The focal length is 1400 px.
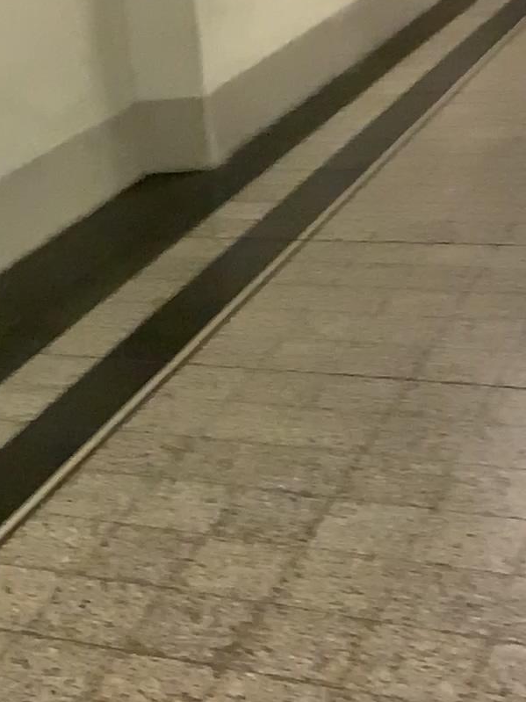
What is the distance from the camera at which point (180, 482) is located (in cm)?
305

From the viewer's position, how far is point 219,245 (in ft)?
14.8

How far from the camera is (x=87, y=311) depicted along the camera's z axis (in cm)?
407

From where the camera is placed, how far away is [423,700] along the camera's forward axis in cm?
229

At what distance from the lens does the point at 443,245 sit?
14.2 feet

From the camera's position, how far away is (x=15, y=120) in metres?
4.67

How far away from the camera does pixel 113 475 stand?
3.11 metres

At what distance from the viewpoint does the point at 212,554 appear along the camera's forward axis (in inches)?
109

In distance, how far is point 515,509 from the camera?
2.83 m
